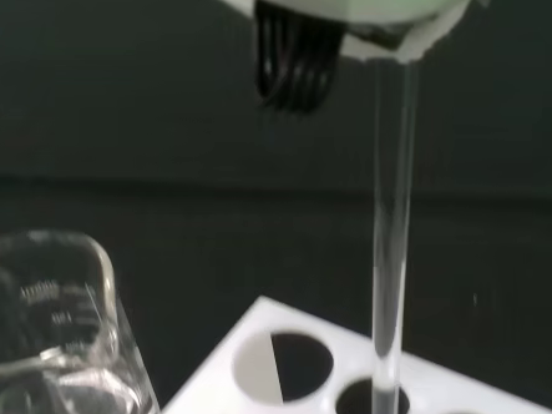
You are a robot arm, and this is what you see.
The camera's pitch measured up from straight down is 51°.
